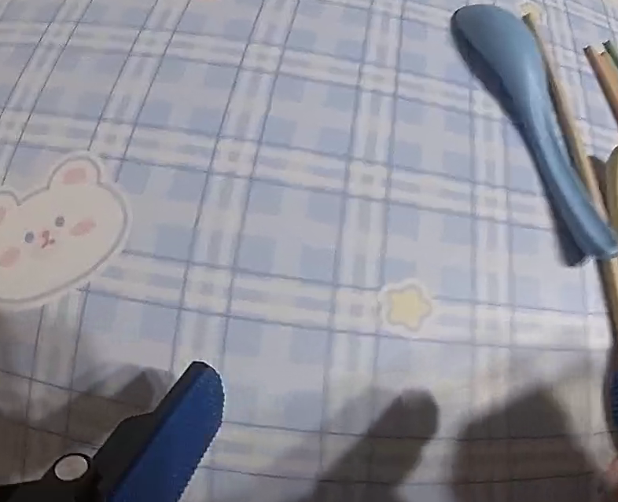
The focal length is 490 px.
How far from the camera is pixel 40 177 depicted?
168 millimetres

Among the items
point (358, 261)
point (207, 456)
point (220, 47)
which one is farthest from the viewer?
point (220, 47)

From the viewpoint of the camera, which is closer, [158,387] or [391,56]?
[158,387]

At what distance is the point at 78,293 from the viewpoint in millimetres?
156

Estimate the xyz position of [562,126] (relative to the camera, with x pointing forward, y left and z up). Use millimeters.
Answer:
(203, -119, 60)

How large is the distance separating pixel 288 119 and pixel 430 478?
14.3 cm

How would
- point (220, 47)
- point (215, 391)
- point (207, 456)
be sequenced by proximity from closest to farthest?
point (215, 391)
point (207, 456)
point (220, 47)

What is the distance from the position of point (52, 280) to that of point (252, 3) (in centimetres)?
14.8

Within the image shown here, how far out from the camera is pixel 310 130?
18.7 cm

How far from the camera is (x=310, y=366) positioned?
157 millimetres

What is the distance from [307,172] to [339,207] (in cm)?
1.8

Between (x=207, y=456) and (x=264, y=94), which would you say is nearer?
(x=207, y=456)

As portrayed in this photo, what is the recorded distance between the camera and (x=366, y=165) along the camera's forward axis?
18.4 centimetres

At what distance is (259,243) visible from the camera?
16.9 centimetres

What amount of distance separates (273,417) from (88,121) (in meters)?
0.133

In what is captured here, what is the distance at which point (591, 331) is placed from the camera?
17.0 cm

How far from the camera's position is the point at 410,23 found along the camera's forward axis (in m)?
0.213

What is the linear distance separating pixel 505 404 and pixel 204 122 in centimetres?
15.5

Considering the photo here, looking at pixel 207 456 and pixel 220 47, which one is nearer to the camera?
pixel 207 456

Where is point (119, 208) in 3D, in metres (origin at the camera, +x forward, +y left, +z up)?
(0.168, 0.070, 0.015)

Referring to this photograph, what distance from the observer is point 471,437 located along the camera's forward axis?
0.153 meters

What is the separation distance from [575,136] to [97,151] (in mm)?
209

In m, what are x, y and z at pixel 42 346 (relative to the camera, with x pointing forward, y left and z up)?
(0.149, 0.095, -0.033)
